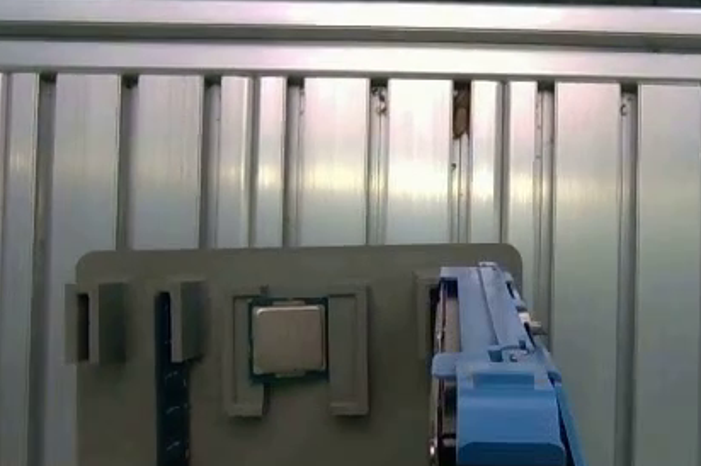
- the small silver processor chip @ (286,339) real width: 32 millimetres
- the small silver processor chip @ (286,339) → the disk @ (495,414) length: 208 millimetres
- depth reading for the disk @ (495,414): 111 millimetres
